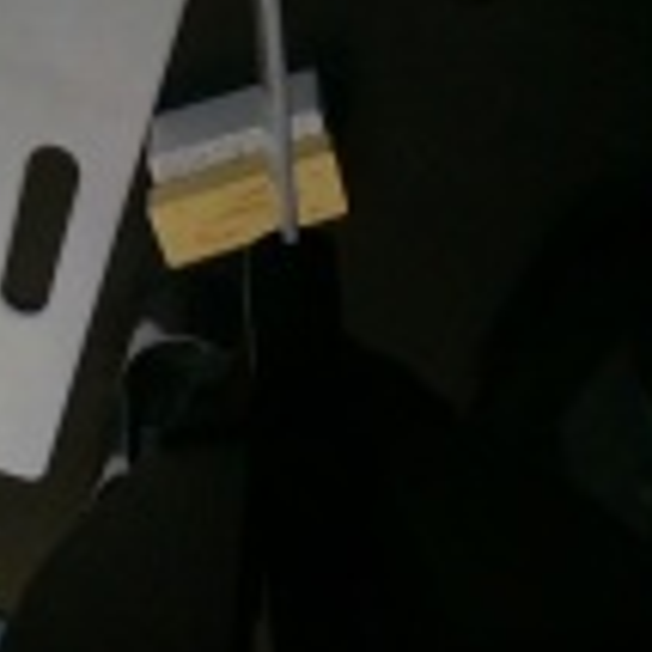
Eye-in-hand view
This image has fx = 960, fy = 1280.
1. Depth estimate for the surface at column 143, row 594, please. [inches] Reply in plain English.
The depth of the surface at column 143, row 594 is 3.3 in.
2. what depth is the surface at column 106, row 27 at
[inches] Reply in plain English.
Relative to the camera, the surface at column 106, row 27 sits at a depth of 14.2 in.
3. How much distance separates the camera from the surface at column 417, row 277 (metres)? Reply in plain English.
The z-distance from the camera to the surface at column 417, row 277 is 0.451 m.
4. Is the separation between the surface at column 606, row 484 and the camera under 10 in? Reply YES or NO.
NO
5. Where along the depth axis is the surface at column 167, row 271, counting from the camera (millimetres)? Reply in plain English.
From the viewpoint of this photo, the surface at column 167, row 271 is 436 mm away.
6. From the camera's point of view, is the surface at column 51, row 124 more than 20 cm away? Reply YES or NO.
YES
